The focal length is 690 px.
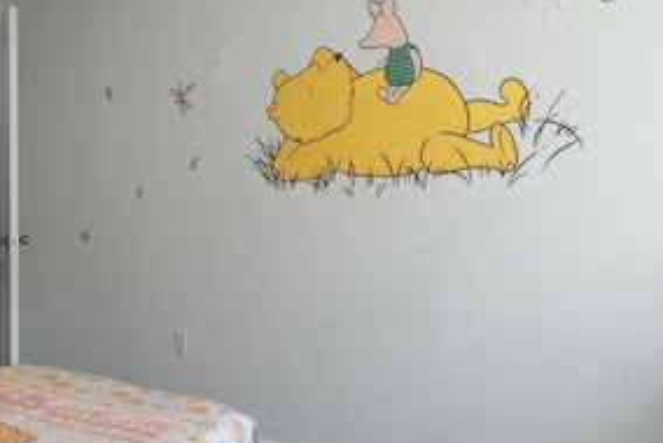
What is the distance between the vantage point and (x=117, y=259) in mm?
3563

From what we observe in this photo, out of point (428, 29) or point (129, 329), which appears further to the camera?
point (129, 329)

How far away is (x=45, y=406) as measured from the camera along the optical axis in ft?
6.17

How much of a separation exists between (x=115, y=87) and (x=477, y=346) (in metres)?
2.22

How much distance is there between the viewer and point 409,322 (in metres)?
2.86

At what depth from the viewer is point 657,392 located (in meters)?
2.49

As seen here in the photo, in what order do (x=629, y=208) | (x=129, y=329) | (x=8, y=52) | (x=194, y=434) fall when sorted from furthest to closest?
1. (x=129, y=329)
2. (x=8, y=52)
3. (x=629, y=208)
4. (x=194, y=434)

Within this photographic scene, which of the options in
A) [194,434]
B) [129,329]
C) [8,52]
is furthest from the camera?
[129,329]

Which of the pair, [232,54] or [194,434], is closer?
[194,434]

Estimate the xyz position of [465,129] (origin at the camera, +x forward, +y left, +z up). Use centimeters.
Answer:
(272, -50, 36)

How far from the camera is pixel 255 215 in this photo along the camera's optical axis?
3.18 m

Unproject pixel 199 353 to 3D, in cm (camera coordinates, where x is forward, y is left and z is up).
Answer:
(336, 66, -64)

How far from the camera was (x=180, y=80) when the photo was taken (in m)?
3.34

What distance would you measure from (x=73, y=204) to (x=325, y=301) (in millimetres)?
1628

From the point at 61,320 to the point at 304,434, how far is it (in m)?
1.60

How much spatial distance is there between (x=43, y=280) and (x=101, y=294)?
0.49 meters

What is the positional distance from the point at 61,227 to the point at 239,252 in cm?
122

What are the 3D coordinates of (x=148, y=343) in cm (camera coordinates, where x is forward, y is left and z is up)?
(349, 96, -63)

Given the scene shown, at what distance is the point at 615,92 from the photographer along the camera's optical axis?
250 centimetres

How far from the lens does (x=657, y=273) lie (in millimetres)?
2474

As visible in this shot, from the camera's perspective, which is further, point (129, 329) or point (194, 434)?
point (129, 329)

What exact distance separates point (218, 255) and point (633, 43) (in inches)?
75.7

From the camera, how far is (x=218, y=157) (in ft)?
10.7
